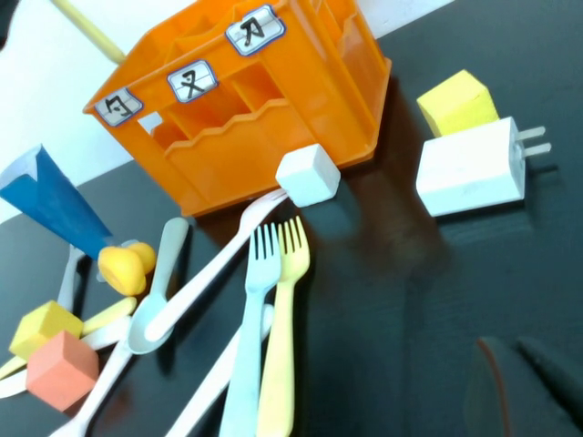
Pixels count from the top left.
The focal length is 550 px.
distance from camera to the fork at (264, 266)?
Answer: approx. 38.2 centimeters
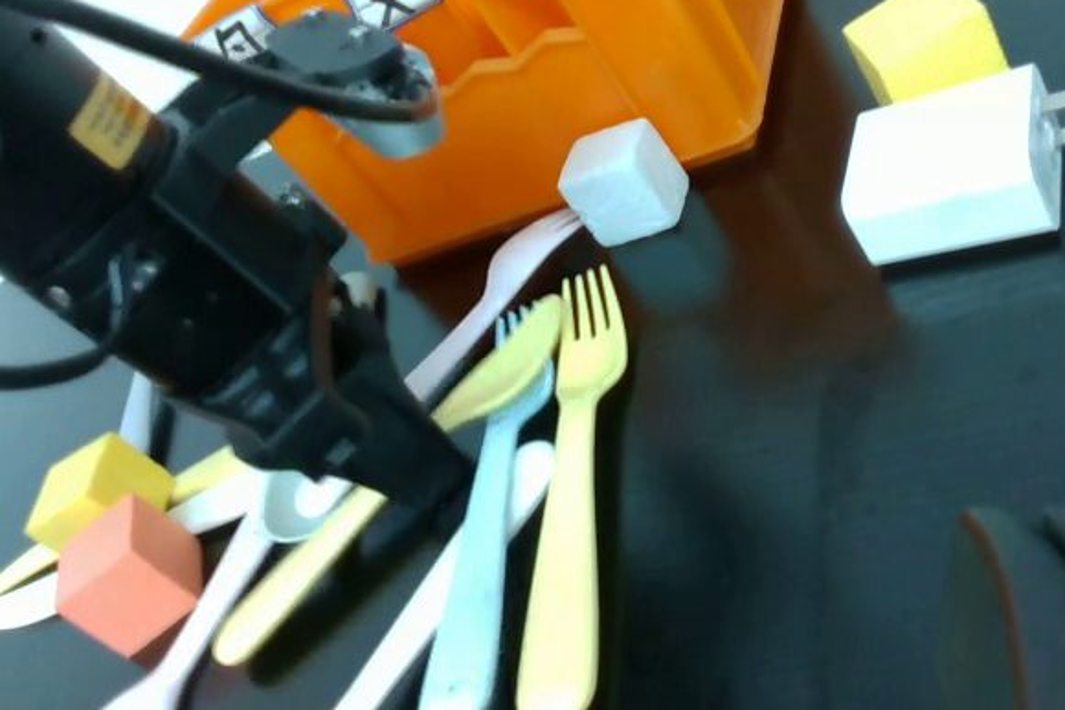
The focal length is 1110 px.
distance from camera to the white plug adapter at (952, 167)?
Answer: approx. 31.9 centimeters
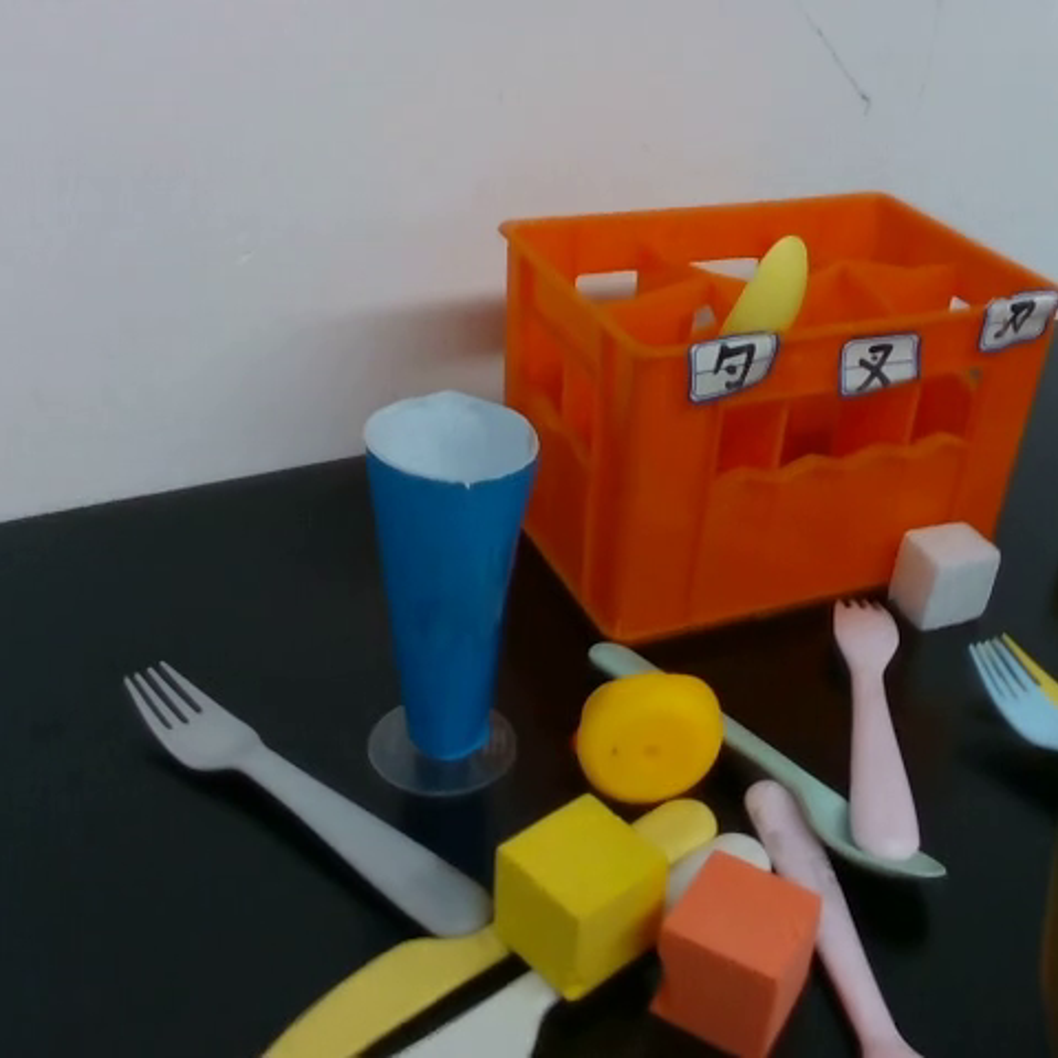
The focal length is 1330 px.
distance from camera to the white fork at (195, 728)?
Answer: approx. 46.3 centimeters
